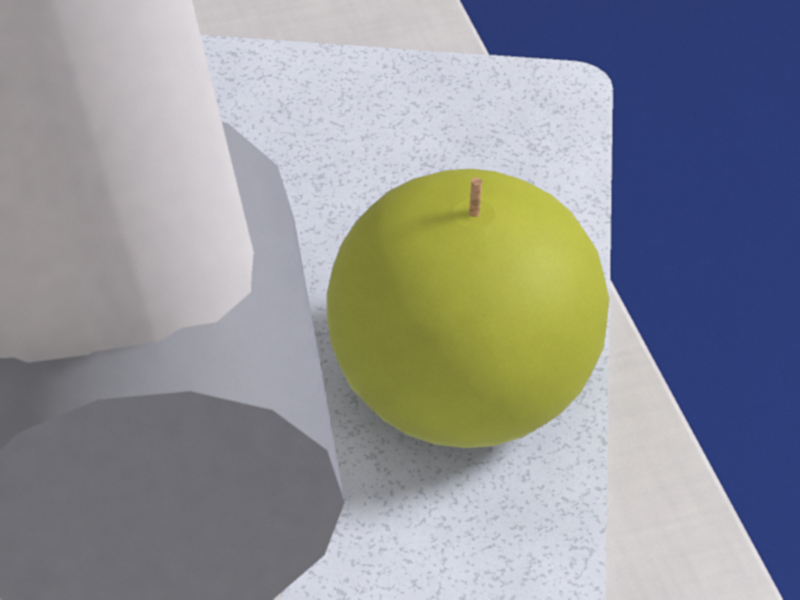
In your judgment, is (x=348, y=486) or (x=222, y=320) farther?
(x=348, y=486)

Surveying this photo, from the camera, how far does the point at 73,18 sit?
0.26 m

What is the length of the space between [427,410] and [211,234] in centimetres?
22.0

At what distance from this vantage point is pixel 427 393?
0.51 metres

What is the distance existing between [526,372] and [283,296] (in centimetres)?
19.2

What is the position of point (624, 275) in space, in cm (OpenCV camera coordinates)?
(14.7, -1.6, 145.0)

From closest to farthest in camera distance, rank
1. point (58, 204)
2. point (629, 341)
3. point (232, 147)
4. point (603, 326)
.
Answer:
point (58, 204)
point (232, 147)
point (603, 326)
point (629, 341)

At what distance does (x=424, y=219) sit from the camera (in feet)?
1.68

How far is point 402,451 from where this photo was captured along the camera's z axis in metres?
0.54

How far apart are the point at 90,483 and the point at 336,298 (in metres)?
0.22

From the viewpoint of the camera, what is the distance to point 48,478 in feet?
0.99

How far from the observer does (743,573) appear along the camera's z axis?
1.710 ft

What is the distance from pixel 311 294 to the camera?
0.58 metres

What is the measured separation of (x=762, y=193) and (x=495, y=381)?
1.03 metres

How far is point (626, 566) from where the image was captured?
522 millimetres

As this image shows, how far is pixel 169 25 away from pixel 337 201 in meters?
0.33

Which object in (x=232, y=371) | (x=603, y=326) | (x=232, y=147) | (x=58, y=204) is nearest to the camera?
(x=58, y=204)

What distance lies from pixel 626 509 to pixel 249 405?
0.25m

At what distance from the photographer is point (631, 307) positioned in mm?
1430

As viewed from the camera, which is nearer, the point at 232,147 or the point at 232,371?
the point at 232,371

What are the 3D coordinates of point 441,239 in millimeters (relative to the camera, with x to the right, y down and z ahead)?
(10, -14, 507)

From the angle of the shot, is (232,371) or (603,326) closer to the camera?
(232,371)

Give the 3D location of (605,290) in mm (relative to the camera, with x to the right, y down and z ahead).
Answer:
(49, -2, 526)
